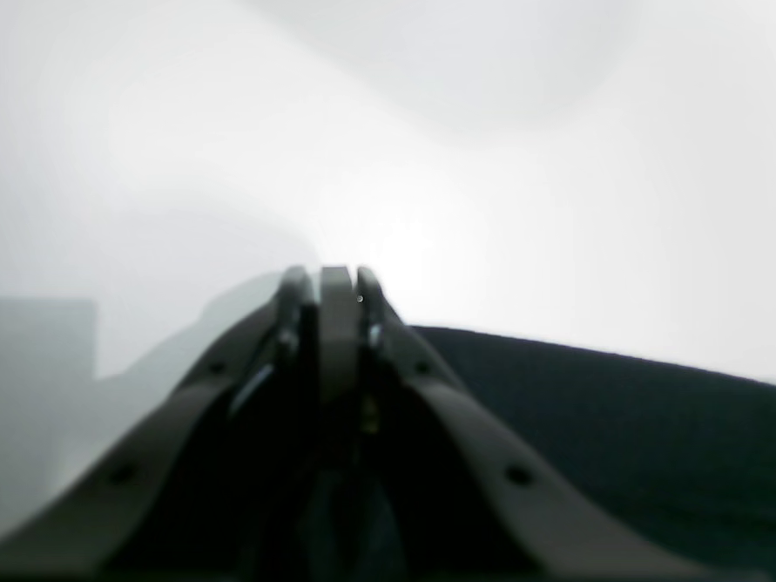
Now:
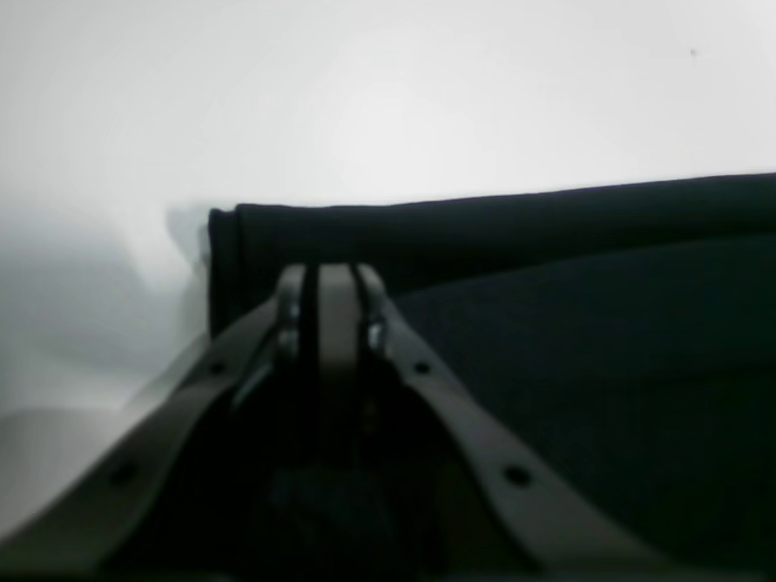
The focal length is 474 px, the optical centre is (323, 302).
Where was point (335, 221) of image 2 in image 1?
out of view
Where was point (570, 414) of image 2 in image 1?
out of view
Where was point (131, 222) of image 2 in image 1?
out of view
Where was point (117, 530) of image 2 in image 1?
on the gripper
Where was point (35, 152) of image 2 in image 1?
out of view
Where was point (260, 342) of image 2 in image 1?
on the gripper
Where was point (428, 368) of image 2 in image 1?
on the gripper
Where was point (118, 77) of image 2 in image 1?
out of view
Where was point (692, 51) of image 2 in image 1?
out of view
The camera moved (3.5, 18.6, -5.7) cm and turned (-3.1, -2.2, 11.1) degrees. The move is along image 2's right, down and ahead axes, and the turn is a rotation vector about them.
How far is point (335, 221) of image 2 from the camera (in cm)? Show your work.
Same point in image 1: out of view, so can't triangulate
Depth by eye ~ 16.8 cm
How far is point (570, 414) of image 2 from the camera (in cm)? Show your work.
Same point in image 1: out of view, so can't triangulate
Depth by eye ~ 17.2 cm
